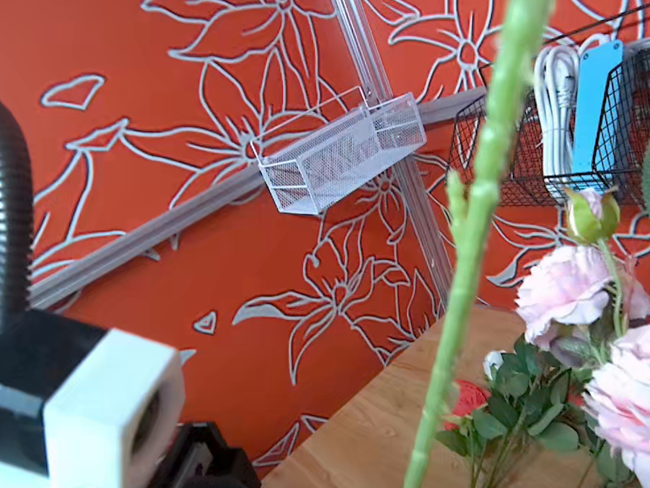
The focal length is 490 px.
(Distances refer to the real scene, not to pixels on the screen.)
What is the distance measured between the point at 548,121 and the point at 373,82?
42.7 cm

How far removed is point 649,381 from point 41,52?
78.3 centimetres

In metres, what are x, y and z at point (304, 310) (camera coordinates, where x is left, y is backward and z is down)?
(0.036, -0.916, 0.118)

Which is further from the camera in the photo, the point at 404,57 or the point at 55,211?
the point at 404,57

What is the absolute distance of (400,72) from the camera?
904mm

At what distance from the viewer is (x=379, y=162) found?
0.791 meters

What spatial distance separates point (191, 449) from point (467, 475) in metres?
0.537

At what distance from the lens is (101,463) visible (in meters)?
0.121

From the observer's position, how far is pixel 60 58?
716 mm

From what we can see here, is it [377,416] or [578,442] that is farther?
[377,416]

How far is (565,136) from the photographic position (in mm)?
573

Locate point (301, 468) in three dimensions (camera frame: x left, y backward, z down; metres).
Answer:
(0.037, -0.798, 0.354)

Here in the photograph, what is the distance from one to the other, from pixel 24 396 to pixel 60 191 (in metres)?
0.677

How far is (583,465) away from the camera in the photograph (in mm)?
557

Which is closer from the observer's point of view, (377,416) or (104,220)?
(104,220)

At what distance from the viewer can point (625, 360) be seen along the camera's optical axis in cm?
21.3

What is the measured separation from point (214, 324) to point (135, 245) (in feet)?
0.578

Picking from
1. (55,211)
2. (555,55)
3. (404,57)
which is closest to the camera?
(555,55)

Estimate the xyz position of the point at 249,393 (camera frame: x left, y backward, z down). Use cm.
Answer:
(13.2, -86.6, 25.1)

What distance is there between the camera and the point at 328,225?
935mm

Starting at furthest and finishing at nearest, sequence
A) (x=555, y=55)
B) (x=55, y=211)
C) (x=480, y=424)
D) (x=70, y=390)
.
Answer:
(x=55, y=211) → (x=480, y=424) → (x=555, y=55) → (x=70, y=390)

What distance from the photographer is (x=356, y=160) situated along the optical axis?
0.779 metres

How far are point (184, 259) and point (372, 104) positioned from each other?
1.460 feet
